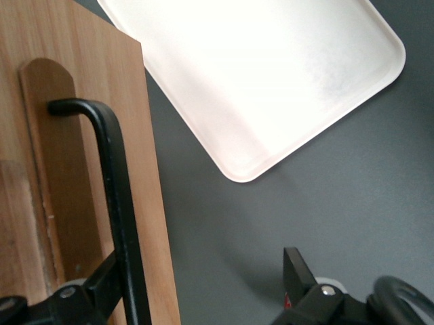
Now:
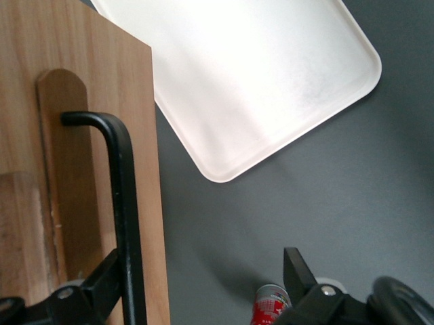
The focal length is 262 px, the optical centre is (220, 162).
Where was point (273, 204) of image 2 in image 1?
[297, 200]
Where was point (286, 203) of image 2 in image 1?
[310, 198]
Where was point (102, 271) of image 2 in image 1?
on the gripper
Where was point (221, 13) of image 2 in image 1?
[236, 9]
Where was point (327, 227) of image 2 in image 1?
[354, 220]
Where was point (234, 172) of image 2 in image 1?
[255, 169]
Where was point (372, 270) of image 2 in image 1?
[403, 263]
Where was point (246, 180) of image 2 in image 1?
[268, 177]
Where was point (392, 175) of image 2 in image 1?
[421, 164]
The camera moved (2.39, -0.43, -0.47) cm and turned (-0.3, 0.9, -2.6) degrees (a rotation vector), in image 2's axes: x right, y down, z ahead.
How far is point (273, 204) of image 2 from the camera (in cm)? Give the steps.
Same point in image 1: (297, 200)
Lens distortion: small
Corrected for the turn = (297, 200) rotated by (0.3, -0.9, 2.6) degrees = (291, 202)
Parallax in x = 291 - 273 = 18 px
Pixels from centre = 291 - 220 = 71 px
Depth = (focal length × move right - pixels from centre × move ahead) / parallax = (262 × 2.39 - 71 × (-0.47)) / 18 = (626.18 - (-33.37)) / 18 = 659.55 / 18 = 36.6 cm
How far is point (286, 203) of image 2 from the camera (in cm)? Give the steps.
Same point in image 1: (310, 198)
Lens distortion: small
Corrected for the turn = (310, 198) rotated by (0.3, -0.9, 2.6) degrees = (304, 200)
Parallax in x = 304 - 286 = 18 px
Pixels from centre = 304 - 220 = 84 px
Depth = (focal length × move right - pixels from centre × move ahead) / parallax = (262 × 2.39 - 84 × (-0.47)) / 18 = (626.18 - (-39.48)) / 18 = 665.66 / 18 = 37.0 cm
